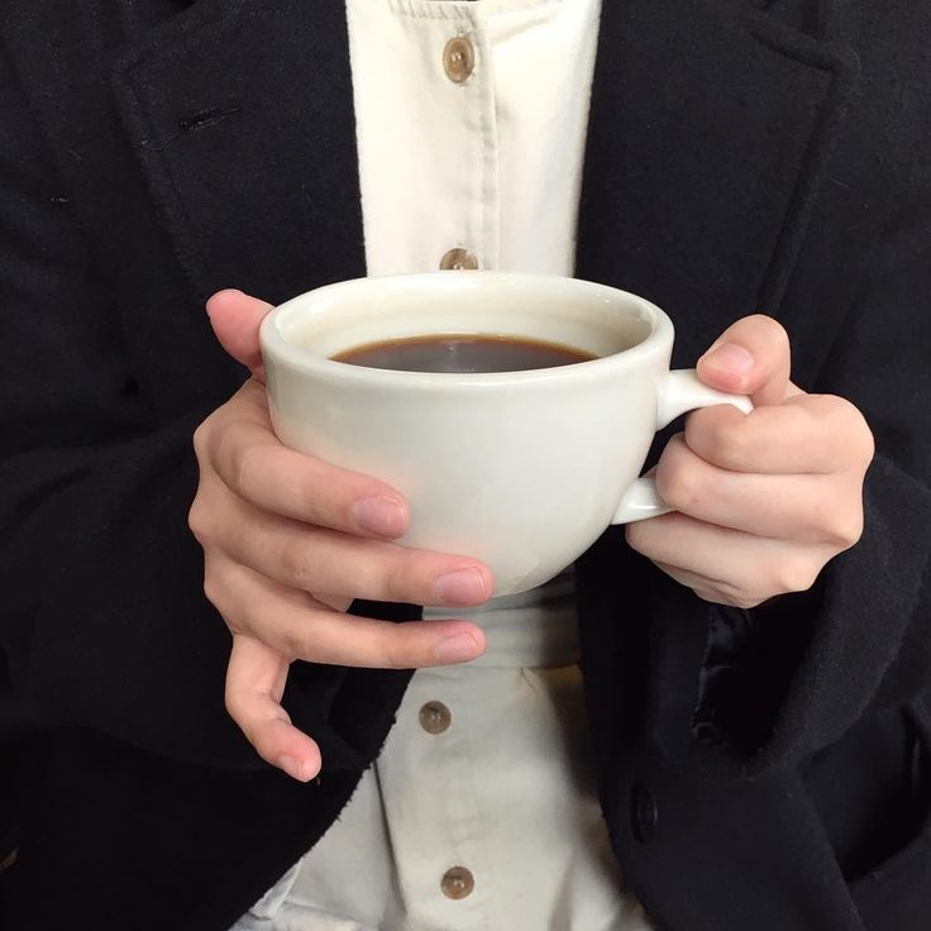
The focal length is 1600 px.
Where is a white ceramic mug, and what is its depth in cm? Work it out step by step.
Pixel: (493, 424)
Endpoints: (266, 363), (748, 409)
Size in pixels = √((748 − 266)² + (409 − 363)²) = 484 px
True size ≈ 13.6 cm
Depth = focal length × true size / size in pixels = 1600 × 13.6 / 484 = 45.0 cm
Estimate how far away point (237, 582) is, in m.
0.524
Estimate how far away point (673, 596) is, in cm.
63.0
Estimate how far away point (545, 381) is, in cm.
42.8
